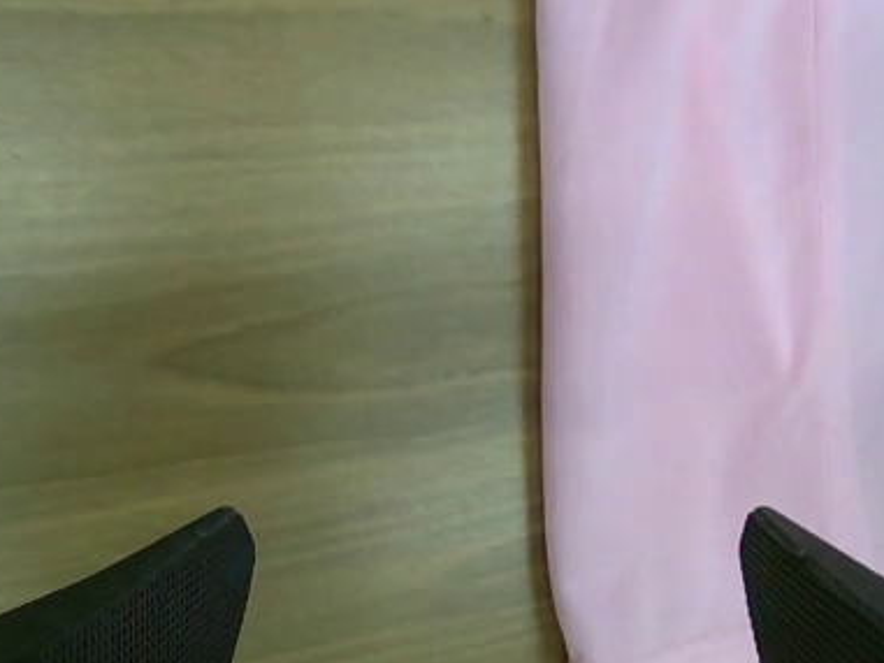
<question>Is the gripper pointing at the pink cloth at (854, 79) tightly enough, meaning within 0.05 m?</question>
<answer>no</answer>
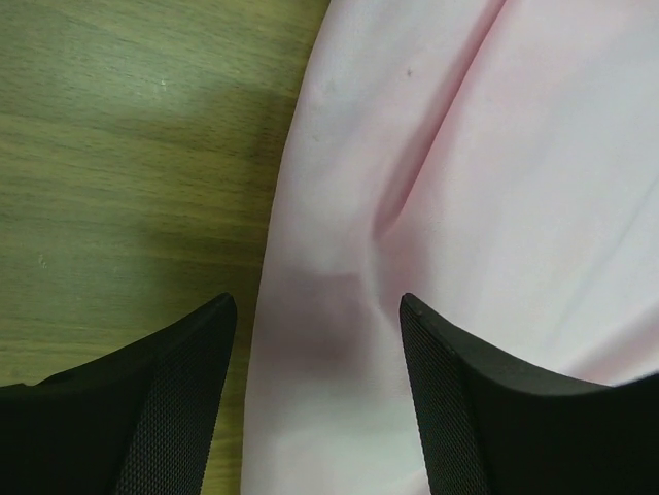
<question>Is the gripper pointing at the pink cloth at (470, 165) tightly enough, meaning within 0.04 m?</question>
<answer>no</answer>
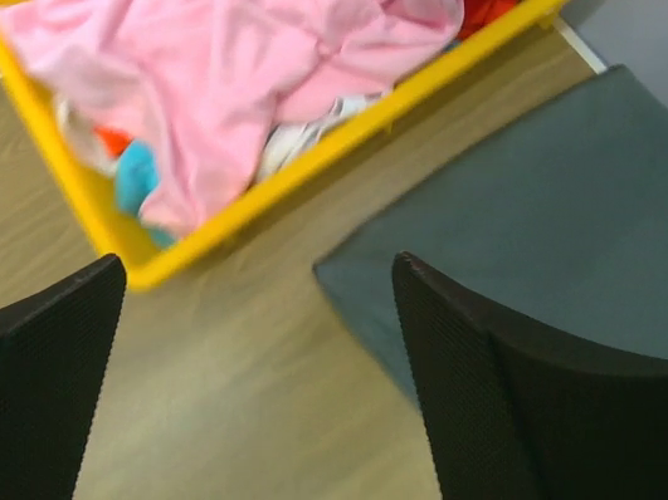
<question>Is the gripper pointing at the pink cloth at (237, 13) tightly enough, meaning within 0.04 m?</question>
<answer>yes</answer>
